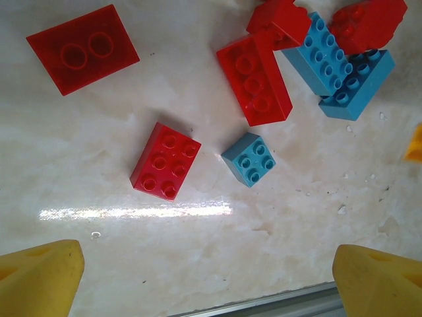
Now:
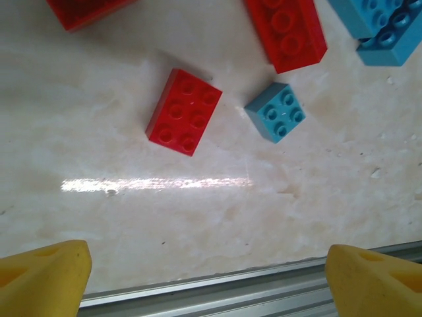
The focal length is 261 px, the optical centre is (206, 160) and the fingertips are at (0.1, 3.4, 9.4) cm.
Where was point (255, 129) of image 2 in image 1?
[231, 173]
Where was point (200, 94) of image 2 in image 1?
[181, 147]
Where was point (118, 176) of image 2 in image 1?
[102, 219]
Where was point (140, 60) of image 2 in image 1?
[127, 115]
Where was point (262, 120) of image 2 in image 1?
[237, 167]
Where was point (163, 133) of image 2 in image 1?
[147, 181]
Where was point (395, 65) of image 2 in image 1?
[351, 119]
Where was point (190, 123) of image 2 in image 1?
[172, 172]
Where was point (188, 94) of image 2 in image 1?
[170, 147]
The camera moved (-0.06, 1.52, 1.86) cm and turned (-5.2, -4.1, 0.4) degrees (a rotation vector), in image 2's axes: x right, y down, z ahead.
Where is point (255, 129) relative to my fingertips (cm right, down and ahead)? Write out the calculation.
In image 1: (231, 173)
Lens distortion: small
With the camera's turn undone = (231, 173) rotated by (5.2, 4.1, -0.4) degrees = (250, 149)
Shift in y = 149 − 129 = 20 px
Pixels from centre = 149 − 160 = -11 px
Depth = (focal length × move down − pixels from centre × move ahead) / shift = (261 × 1.52 − (-11) × 1.86) / 20 = (396.72 − (-20.46)) / 20 = 417.18 / 20 = 20.9 cm
Right of the camera = (x − centre x) × depth / focal length = (255 − 206) × 20.9 / 261 = 3.9 cm
Down from the camera = (y − centre y) × depth / focal length = (129 − 160) × 20.9 / 261 = -2.5 cm
Offset = (right, down, depth) − fingertips = (3.9, -2.5, 20.9) − (0.1, 3.4, 9.4) = (3.8, -5.9, 11.5) cm
Would the fingertips close on that exact spot? no
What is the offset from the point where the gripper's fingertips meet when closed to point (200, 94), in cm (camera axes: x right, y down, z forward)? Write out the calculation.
In image 1: (181, 147)
Lens distortion: small
With the camera's turn undone = (181, 147) rotated by (5.2, 4.1, -0.4) degrees = (199, 123)
Shift in y = 123 − 94 = 29 px
Pixels from centre = 123 − 160 = -37 px
Depth = (focal length × move down − pixels from centre × move ahead) / shift = (261 × 1.52 − (-37) × 1.86) / 29 = (396.72 − (-68.82)) / 29 = 465.54 / 29 = 16.1 cm
Right of the camera = (x − centre x) × depth / focal length = (200 − 206) × 16.1 / 261 = -0.4 cm
Down from the camera = (y − centre y) × depth / focal length = (94 − 160) × 16.1 / 261 = -4.1 cm
Offset = (right, down, depth) − fingertips = (-0.4, -4.1, 16.1) − (0.1, 3.4, 9.4) = (-0.5, -7.5, 6.7) cm
Would the fingertips close on that exact spot? no
